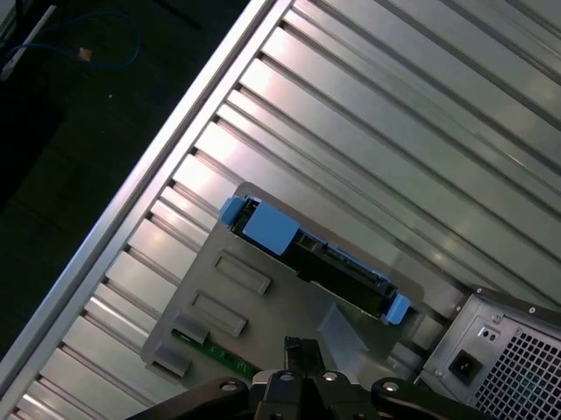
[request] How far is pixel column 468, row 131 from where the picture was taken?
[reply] about 35.7 cm
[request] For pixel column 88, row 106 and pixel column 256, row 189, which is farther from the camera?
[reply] pixel column 88, row 106
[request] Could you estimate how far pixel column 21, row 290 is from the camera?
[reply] about 112.9 cm
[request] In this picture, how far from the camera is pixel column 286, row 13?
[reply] about 35.3 cm
